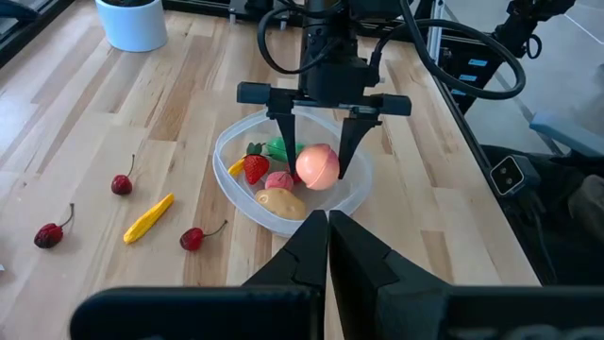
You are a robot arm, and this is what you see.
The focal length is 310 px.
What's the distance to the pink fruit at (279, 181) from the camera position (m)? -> Approx. 0.352 metres.
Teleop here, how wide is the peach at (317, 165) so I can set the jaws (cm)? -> Approx. 4.8 centimetres.
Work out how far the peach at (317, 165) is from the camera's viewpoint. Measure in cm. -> Approx. 32.8 centimetres.
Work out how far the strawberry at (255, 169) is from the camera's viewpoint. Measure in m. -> Approx. 0.364 metres.
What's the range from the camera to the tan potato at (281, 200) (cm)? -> Approx. 33.0 centimetres.
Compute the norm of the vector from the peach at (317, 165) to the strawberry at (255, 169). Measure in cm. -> Approx. 8.1 centimetres.
